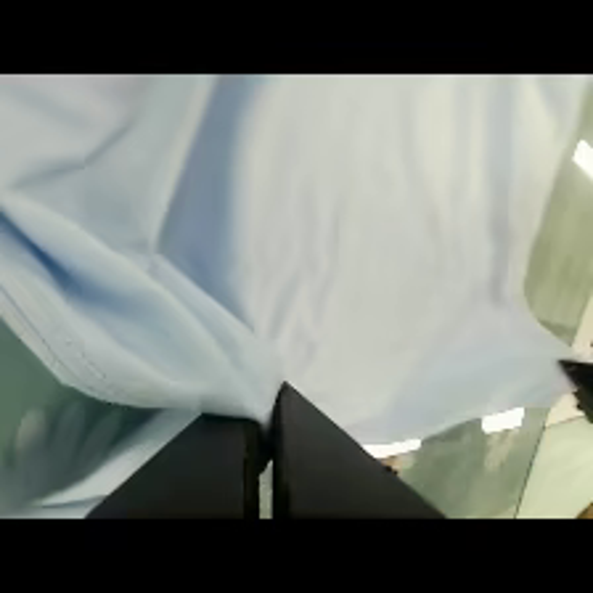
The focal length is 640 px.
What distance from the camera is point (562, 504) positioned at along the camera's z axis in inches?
44.00

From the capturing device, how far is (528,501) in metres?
0.922
